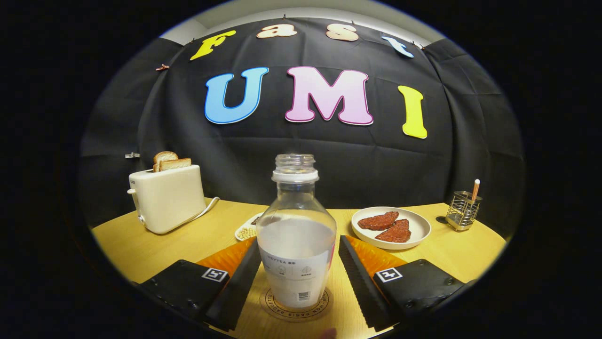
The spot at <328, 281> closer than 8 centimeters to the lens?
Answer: No
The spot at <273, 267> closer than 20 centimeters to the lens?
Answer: Yes
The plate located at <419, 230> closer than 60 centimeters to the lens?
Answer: Yes
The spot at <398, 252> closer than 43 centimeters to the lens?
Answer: Yes
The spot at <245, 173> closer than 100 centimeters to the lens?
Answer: Yes
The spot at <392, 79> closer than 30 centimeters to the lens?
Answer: No
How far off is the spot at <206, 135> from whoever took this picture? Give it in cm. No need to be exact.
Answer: 55
